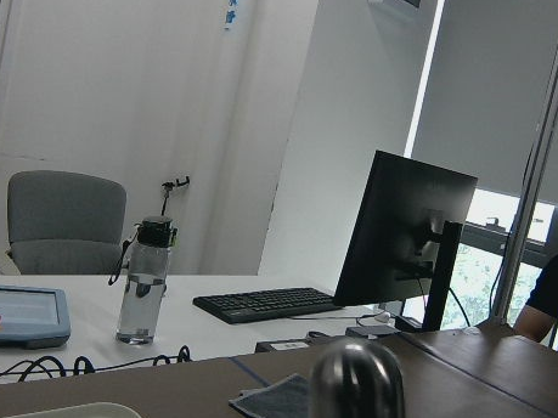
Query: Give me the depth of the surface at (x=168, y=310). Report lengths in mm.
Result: Depth: 1276 mm.
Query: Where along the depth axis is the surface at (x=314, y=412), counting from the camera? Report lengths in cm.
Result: I'd say 12.7 cm.
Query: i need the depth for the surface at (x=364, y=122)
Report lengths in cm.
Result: Estimated at 271.4 cm.
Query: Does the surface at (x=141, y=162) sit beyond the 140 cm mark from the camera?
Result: Yep
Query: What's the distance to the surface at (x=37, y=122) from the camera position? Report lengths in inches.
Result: Somewhere near 96.0 in.
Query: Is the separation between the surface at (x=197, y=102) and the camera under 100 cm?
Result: Nope
